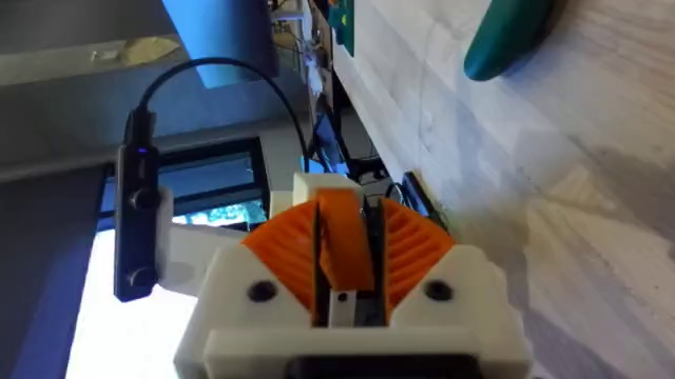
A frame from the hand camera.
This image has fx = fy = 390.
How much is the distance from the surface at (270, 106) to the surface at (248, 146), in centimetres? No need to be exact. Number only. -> 46
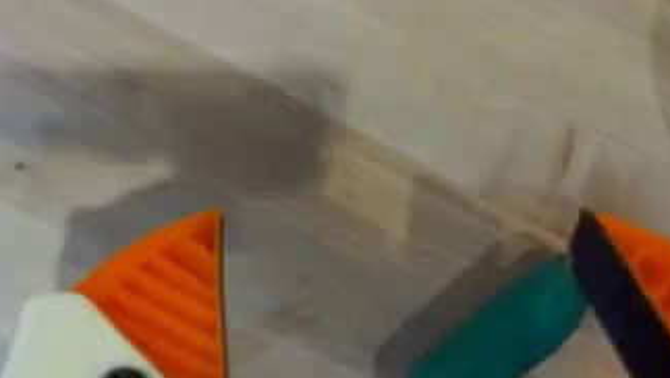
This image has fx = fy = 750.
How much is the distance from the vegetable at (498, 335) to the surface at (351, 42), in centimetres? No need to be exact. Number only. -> 13
